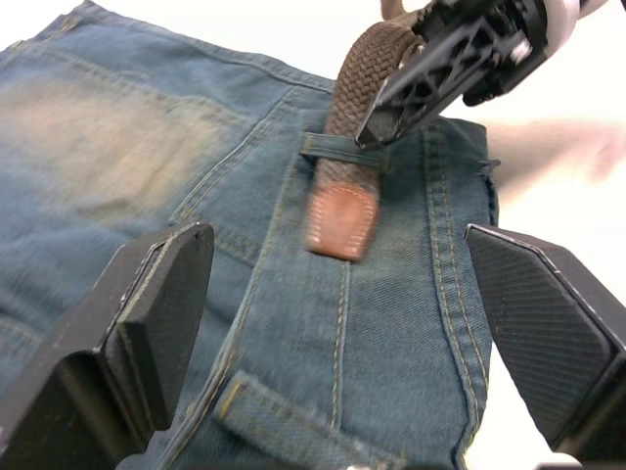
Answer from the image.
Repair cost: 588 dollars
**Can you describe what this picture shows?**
A brown woven belt with a leather tip is threaded through a loop of a blue denim garment, with a dark robotic gripper holding or touching the belt and another gripper's jaws in the foreground.

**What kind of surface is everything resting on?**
Everything is resting on a plain white surface.

**How far is the spot at 544,338 from where the picture was taken? Use a full sentence.**
The range from the camera to the spot at 544,338 is 7.1 cm.

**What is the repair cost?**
588 dollars

**For this image, is the camera closer to the spot at 21,166 or not, when compared with the belt at 357,109? Reply YES or NO.**
NO.

**How far away from the viewer does the spot at 316,260 sit? Use a full sentence.**
The range from the camera to the spot at 316,260 is 20.2 cm.

**Camera-to-spot at 466,425 range? Use a full sentence.**
Looking through the camera, the spot at 466,425 is about 16.3 cm away.

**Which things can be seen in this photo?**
Denim garment, woven belt, robot grippers

